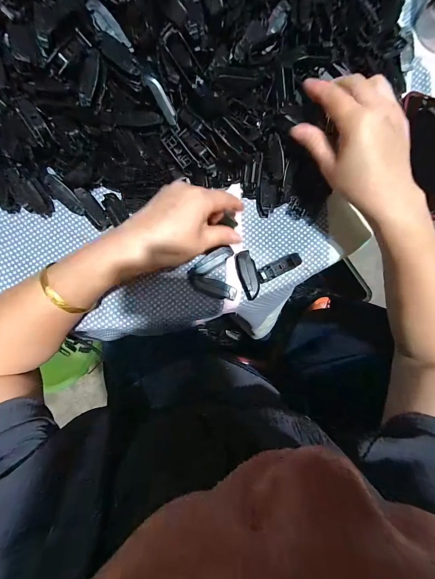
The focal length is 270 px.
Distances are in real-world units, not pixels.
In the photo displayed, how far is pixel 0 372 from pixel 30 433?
0.236 feet

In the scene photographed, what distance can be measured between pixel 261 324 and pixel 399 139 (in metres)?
0.313

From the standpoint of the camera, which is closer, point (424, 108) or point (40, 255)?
point (40, 255)

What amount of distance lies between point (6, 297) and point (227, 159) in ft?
0.854

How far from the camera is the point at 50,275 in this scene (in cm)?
22.9

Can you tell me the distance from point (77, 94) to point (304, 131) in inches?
8.36

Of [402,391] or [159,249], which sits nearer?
[159,249]

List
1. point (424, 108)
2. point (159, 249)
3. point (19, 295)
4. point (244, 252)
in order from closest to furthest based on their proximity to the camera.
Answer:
point (159, 249) < point (19, 295) < point (244, 252) < point (424, 108)

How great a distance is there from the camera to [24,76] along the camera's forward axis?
0.802 feet

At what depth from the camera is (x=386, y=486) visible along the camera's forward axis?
238 millimetres

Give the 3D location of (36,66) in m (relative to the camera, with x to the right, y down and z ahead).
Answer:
(-0.166, -0.206, 0.241)

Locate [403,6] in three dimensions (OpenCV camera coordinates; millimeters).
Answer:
(255, -388, 365)

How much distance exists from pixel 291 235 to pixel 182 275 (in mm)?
140

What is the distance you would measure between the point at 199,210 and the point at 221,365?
0.313 metres

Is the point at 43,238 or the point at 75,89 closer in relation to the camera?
the point at 75,89

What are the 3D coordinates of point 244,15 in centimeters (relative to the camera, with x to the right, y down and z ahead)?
(2.6, -25.9, 24.9)

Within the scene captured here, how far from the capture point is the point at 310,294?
0.957 meters

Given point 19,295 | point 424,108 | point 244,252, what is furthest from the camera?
point 424,108

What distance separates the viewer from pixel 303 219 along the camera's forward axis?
32.5 cm

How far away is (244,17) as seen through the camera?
250 mm

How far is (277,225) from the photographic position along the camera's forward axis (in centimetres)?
32.4

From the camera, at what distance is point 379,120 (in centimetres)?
21.0

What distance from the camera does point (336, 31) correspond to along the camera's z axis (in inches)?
11.85
